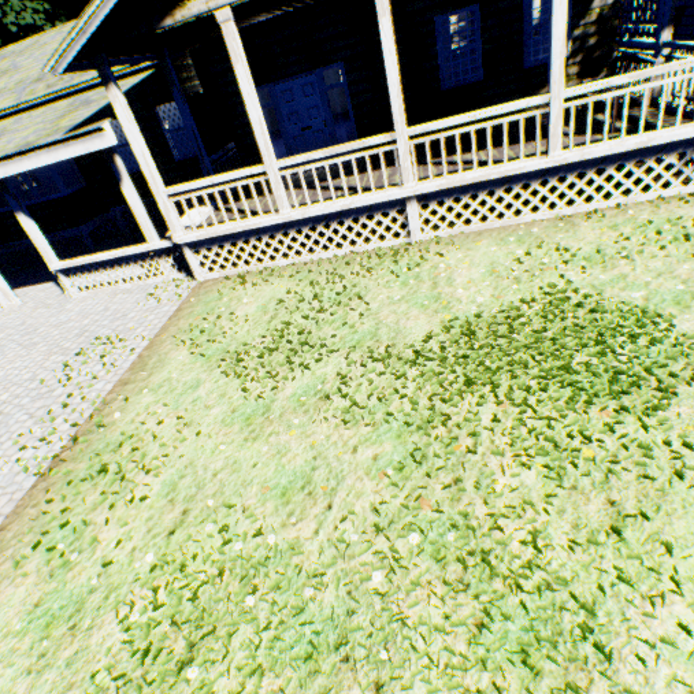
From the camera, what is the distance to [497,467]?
420 cm

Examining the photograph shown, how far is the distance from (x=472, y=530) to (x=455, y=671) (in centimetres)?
104

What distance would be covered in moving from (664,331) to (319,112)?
370 inches

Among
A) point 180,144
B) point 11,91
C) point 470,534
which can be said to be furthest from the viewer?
point 180,144

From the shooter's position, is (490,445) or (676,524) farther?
(490,445)

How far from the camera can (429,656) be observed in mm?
3033

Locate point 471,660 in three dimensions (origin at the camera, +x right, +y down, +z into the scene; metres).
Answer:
(0.84, 2.12, 3.00)

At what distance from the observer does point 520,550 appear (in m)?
3.53

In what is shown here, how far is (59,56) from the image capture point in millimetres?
7042

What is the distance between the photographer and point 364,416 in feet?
16.9

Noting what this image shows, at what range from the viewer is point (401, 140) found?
7848 millimetres

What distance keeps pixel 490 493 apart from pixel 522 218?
621 centimetres

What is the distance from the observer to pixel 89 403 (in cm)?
676

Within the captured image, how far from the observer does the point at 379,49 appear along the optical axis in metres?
11.2

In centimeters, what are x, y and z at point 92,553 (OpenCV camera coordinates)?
(-262, 212, 437)

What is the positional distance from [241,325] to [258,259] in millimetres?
3058

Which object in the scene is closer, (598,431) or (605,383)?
(598,431)

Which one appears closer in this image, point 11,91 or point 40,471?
point 40,471

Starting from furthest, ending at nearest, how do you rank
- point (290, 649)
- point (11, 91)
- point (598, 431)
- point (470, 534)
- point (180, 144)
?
point (180, 144)
point (11, 91)
point (598, 431)
point (470, 534)
point (290, 649)

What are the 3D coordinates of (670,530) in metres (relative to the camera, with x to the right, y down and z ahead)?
(2.43, 1.38, 3.43)

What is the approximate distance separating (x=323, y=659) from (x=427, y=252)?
22.4 ft

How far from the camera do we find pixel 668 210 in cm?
760

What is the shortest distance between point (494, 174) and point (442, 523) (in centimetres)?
640
